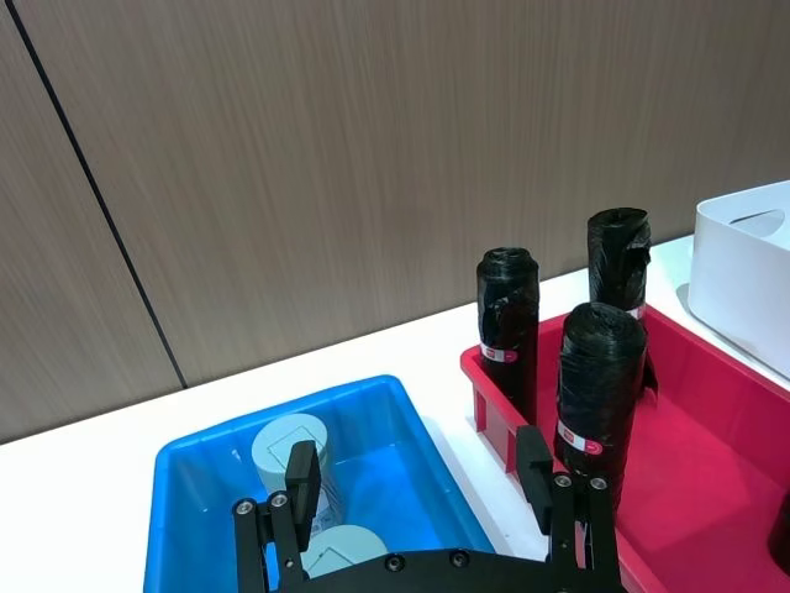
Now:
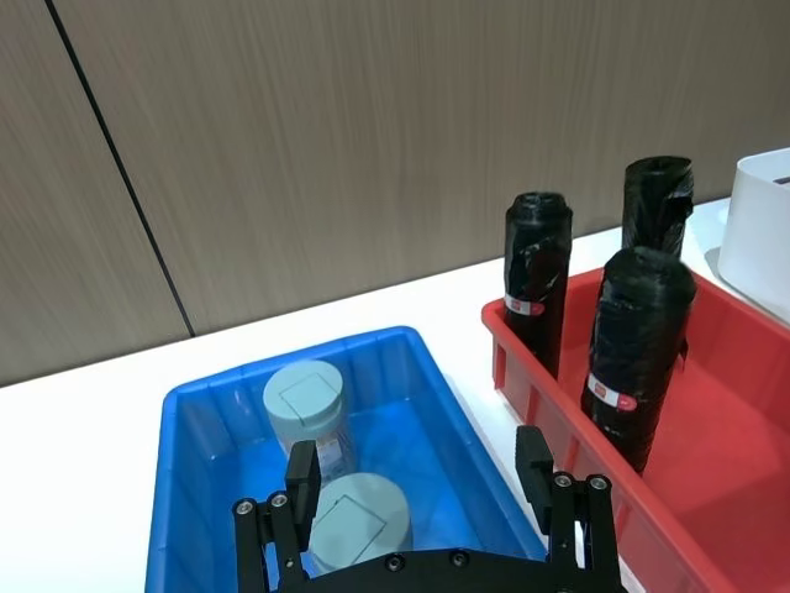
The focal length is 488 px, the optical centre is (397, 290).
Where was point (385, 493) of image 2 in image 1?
[368, 545]
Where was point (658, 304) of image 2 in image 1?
[612, 358]
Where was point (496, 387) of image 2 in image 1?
[479, 429]
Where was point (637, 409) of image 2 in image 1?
[603, 453]
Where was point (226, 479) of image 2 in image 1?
[218, 532]
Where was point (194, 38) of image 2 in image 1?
[183, 112]
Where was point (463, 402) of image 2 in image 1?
[447, 445]
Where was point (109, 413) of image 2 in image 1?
[103, 468]
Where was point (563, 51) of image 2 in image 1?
[529, 107]
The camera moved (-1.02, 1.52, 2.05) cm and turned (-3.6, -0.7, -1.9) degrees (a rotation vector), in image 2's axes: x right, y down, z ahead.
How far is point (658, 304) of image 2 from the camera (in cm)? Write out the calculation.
In image 1: (612, 358)
Lens distortion: small
Without the rotation = (612, 358) rotated by (3.6, 0.7, 1.9) degrees = (616, 334)
Disparity in x = 616 - 658 = -42 px
Pixels from centre = 616 - 397 = 219 px
Depth = (focal length × move right - pixels from centre × move ahead) / disparity = (488 × (-1.02) - 219 × 2.05) / (-42) = (-497.76 - 448.95) / (-42) = -946.71 / (-42) = 22.5 cm
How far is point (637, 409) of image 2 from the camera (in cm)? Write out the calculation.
In image 1: (603, 453)
Lens distortion: small
Without the rotation = (603, 453) rotated by (3.6, 0.7, 1.9) degrees = (601, 427)
Disparity in x = 601 - 637 = -36 px
Pixels from centre = 601 - 397 = 204 px
Depth = (focal length × move right - pixels from centre × move ahead) / disparity = (488 × (-1.02) - 204 × 2.05) / (-36) = (-497.76 - 418.2) / (-36) = -915.96 / (-36) = 25.4 cm
